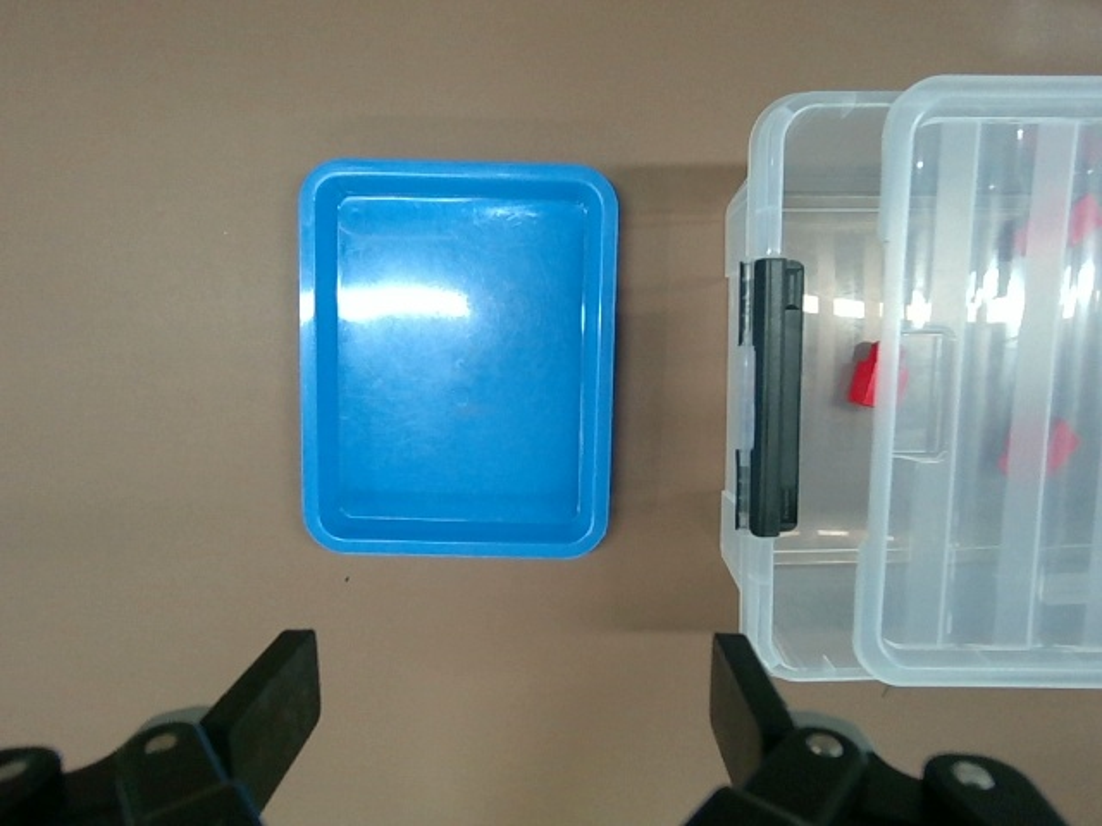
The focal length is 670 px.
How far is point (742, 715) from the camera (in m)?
0.122
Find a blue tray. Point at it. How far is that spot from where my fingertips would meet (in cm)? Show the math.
Where the fingertips would meet: pixel (514, 672), depth ≈ 16.4 cm
Blue tray: pixel (457, 288), depth ≈ 58.1 cm
Forward = object depth - fingertip depth = 58.1 - 16.4 = 41.7 cm
Right of the fingertips ≈ -7.6 cm
Down from the fingertips ≈ -17.7 cm
Distance = sqrt(forward^2 + right^2 + down^2) = sqrt(41.7^2 + (-7.6)^2 + (-17.7)^2) = 45.9 cm
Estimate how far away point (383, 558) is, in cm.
60.6
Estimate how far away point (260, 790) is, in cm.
12.2
